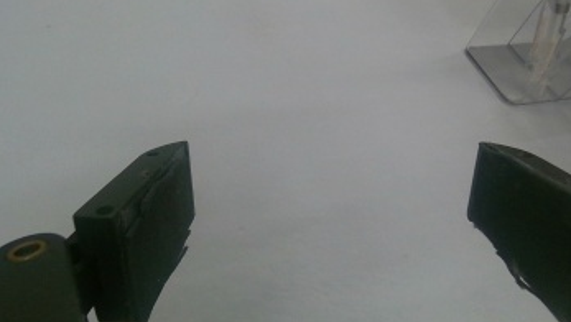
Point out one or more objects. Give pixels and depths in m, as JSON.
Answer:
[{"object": "holder", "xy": [558, 50], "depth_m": 0.207}, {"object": "thin white pen", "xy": [552, 28], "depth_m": 0.209}]

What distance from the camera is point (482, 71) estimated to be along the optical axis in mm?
243

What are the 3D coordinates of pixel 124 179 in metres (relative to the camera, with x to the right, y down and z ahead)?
(-0.034, 0.004, 0.075)

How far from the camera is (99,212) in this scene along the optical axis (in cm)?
6.4

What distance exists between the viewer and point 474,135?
208 mm

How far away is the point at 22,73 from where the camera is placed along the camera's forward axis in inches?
7.31

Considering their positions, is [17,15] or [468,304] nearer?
[468,304]

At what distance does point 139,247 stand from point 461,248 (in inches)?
5.82

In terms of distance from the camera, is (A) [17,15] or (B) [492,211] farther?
(A) [17,15]

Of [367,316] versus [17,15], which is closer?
[367,316]

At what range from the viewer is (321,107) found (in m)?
0.20

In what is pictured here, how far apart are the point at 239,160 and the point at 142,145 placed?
0.05 meters

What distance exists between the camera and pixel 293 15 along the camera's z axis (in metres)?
0.25

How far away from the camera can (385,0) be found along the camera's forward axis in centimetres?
27.8

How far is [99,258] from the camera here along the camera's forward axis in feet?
0.21

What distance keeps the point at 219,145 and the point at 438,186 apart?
4.48 inches

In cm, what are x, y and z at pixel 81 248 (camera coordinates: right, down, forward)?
(-3.6, 1.6, 6.4)

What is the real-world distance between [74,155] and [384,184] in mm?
147
